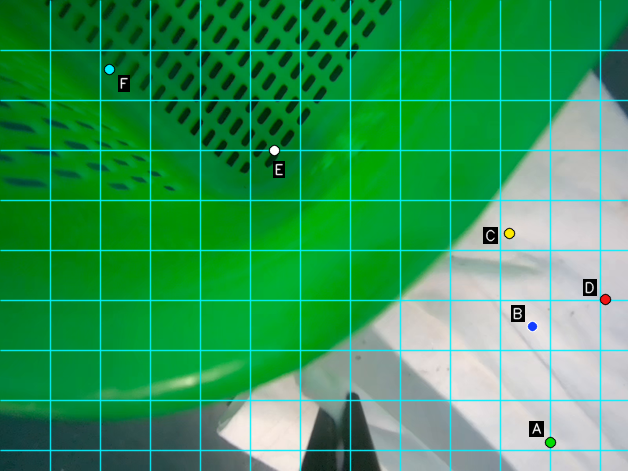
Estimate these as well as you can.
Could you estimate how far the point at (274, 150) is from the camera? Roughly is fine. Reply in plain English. About 0.13 metres.
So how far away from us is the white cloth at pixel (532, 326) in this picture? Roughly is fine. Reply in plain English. It's 0.13 metres away.
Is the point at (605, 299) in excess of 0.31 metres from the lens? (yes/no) No.
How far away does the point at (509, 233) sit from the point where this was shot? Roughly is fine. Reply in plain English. Somewhere near 0.13 metres.
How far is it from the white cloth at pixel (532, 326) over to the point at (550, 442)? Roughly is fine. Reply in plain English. approx 0.06 metres
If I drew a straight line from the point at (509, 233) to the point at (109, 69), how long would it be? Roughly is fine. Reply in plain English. They're about 0.21 metres apart.
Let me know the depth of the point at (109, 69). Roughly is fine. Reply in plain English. Depth: 0.13 metres.
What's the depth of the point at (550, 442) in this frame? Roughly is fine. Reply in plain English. 0.13 metres, roughly.
